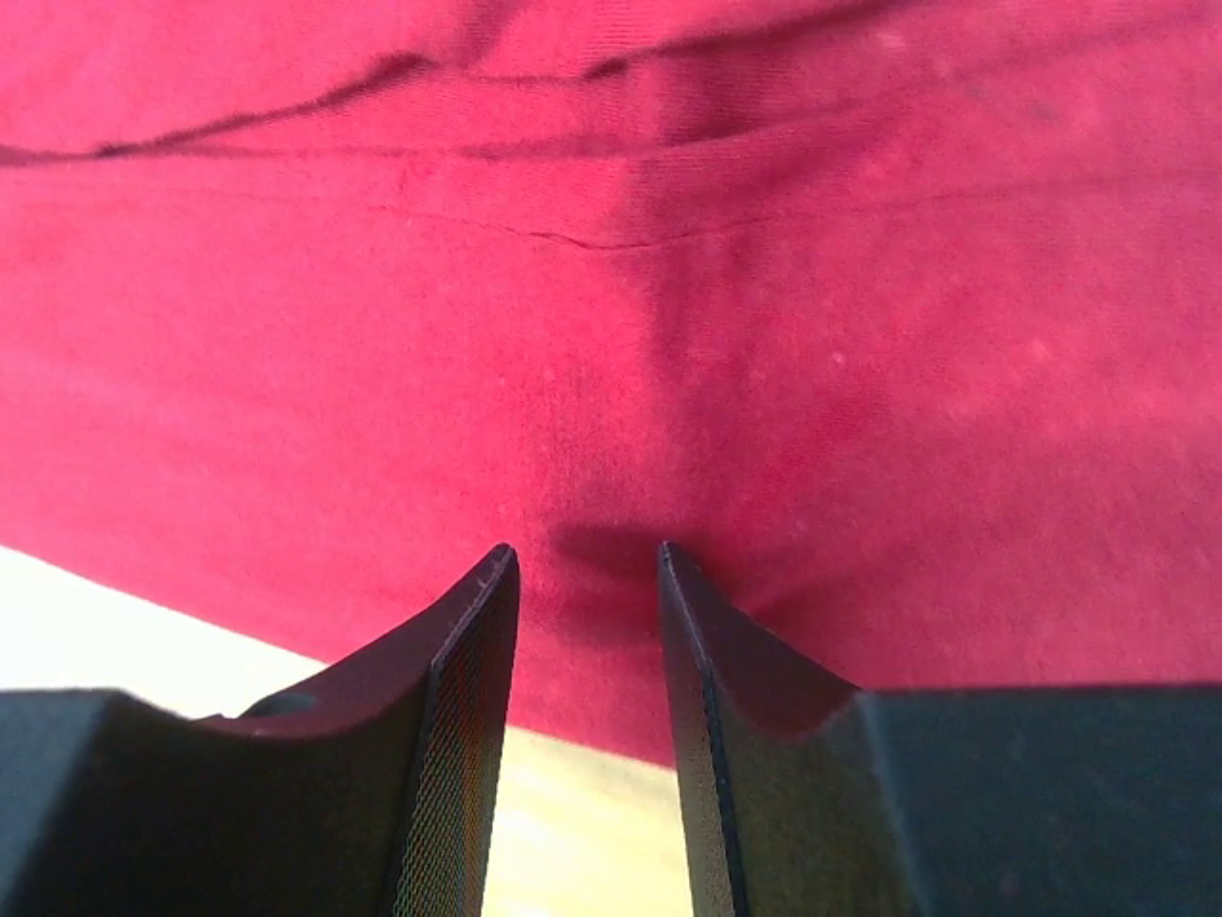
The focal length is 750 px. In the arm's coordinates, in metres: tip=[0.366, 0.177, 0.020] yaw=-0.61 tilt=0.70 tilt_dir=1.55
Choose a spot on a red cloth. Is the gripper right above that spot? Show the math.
Red cloth: at (829, 295)
Where the gripper would land: (601, 547)
Error right in the image ≈ 0.042 m
Error up in the image ≈ 0.052 m
Image right, in the arm's axes = (cos(yaw), sin(yaw)) = (cos(-0.61), sin(-0.61)) = (0.820, -0.573)
Image up, in the arm's axes = (-sin(yaw), cos(yaw)) = (0.573, 0.820)
Move = error right · image right + error up · image up = 0.042 · (0.820, -0.573) + 0.052 · (0.573, 0.820) = (0.064, 0.019) m
New position = tip + move = (0.366, 0.177) + (0.064, 0.019) = (0.430, 0.196) m
Length of the move = √(0.064² + 0.019²) = 0.067 m
Lined up (within 0.02 m)? 0.067 ≥ 0.02, so no
